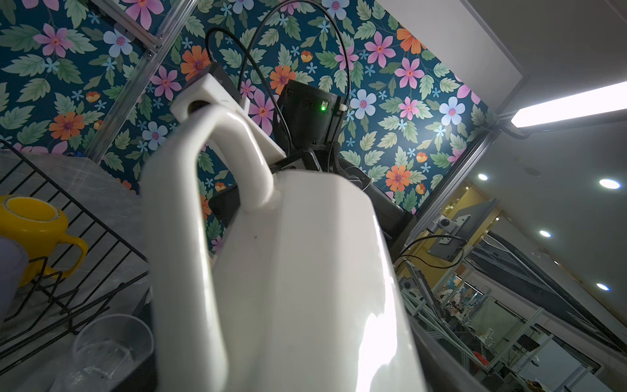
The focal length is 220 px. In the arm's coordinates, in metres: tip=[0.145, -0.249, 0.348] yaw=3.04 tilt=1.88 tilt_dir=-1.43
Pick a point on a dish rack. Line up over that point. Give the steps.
Dish rack: pixel (64, 306)
Where the gripper would land: (299, 325)
Gap right in the image ≈ -0.216 m
Gap up in the image ≈ 0.228 m
Image right, in the arm's axes = (cos(yaw), sin(yaw)) = (cos(3.04), sin(3.04)) = (-0.995, 0.101)
Image up, in the arm's axes = (-sin(yaw), cos(yaw)) = (-0.101, -0.995)
Move = gap right × image right + gap up × image up = -0.216 × (-0.995, 0.101) + 0.228 × (-0.101, -0.995) = (0.192, -0.249) m
New position = tip + move = (0.145, -0.249) + (0.192, -0.249) = (0.337, -0.498) m
Length of the move = √(0.192² + (-0.249)²) = 0.314 m
Already lined up (within 0.02 m)? 0.314 ≥ 0.02, so no
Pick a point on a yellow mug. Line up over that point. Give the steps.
Yellow mug: pixel (46, 219)
Where the gripper would land: (299, 325)
Gap right in the image ≈ -0.286 m
Gap up in the image ≈ 0.211 m
Image right, in the arm's axes = (cos(yaw), sin(yaw)) = (cos(3.04), sin(3.04)) = (-0.995, 0.101)
Image up, in the arm's axes = (-sin(yaw), cos(yaw)) = (-0.101, -0.995)
Move = gap right × image right + gap up × image up = -0.286 × (-0.995, 0.101) + 0.211 × (-0.101, -0.995) = (0.263, -0.239) m
New position = tip + move = (0.145, -0.249) + (0.263, -0.239) = (0.408, -0.488) m
Length of the move = √(0.263² + (-0.239)²) = 0.355 m
Already lined up (within 0.02 m)? 0.355 ≥ 0.02, so no
